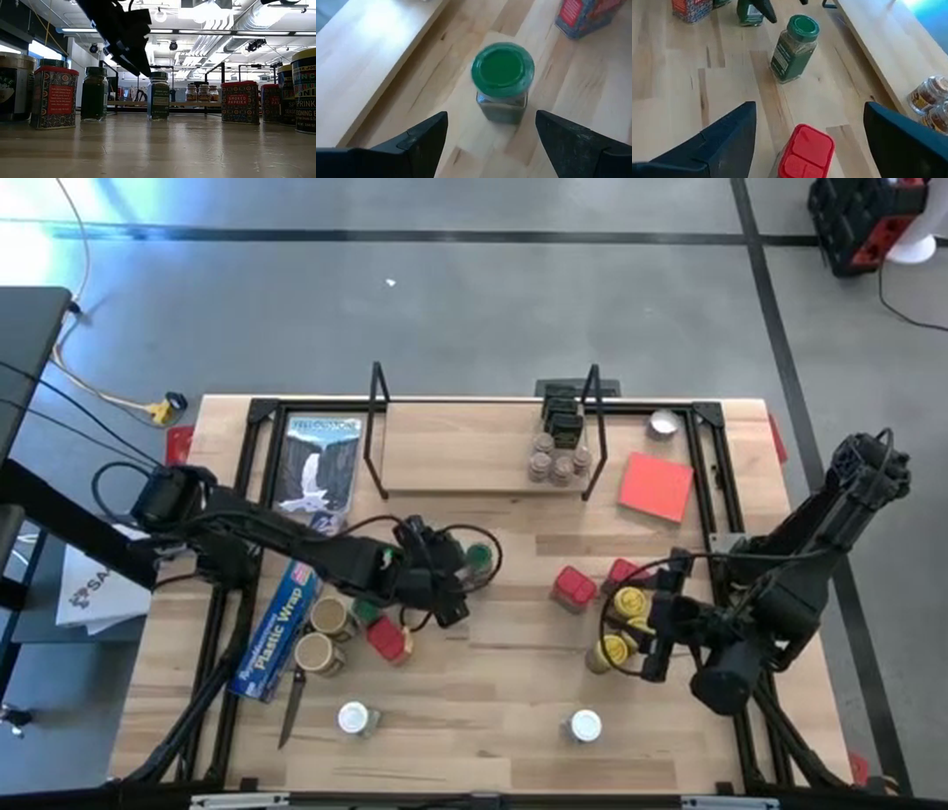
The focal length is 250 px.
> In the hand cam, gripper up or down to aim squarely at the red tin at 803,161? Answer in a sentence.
To line up on the red tin at 803,161, the camera view shows the gripper should go down.
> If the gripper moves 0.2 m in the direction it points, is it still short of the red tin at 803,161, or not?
no
